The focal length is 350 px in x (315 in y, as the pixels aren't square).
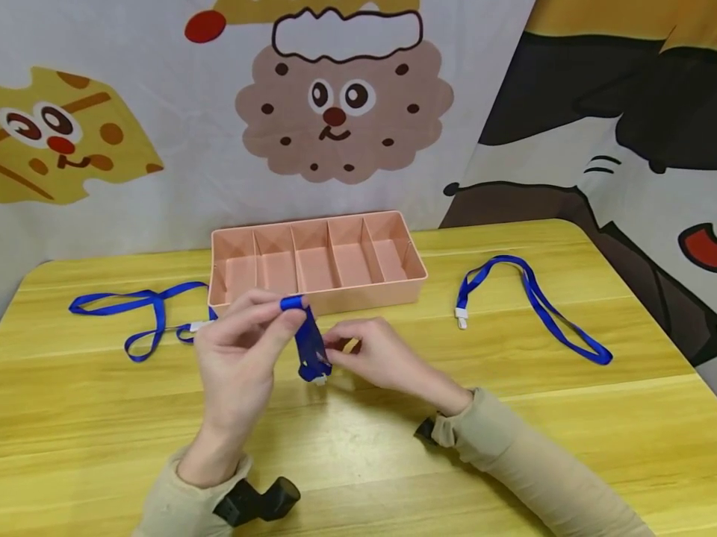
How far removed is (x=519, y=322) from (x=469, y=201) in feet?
0.785

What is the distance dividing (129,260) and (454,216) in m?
0.582

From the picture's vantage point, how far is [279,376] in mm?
468

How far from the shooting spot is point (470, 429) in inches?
14.06

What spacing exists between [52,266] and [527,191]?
32.61 inches

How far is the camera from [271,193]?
0.526 m

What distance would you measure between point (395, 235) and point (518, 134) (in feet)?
0.840

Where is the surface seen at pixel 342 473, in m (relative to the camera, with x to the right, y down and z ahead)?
(-0.020, 0.270, 0.415)

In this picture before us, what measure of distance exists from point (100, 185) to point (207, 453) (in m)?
0.433

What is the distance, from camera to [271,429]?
0.430 m

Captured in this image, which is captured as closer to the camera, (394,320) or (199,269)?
(394,320)

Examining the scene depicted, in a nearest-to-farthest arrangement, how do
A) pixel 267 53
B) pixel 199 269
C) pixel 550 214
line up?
1. pixel 267 53
2. pixel 199 269
3. pixel 550 214

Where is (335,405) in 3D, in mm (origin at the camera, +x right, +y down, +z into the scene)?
(-31, 200, 458)

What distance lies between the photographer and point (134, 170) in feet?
1.497

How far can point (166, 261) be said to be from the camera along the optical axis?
599mm

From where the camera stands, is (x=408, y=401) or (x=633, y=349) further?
(x=633, y=349)

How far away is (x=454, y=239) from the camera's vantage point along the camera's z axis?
2.228 ft

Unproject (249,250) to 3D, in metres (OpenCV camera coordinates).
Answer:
(-0.190, -0.035, 0.600)

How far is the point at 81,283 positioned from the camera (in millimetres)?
548

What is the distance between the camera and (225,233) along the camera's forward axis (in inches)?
21.69

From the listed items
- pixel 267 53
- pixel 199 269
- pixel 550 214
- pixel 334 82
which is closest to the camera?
pixel 267 53

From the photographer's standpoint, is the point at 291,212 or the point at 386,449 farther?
the point at 291,212

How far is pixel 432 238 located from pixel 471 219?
82 mm
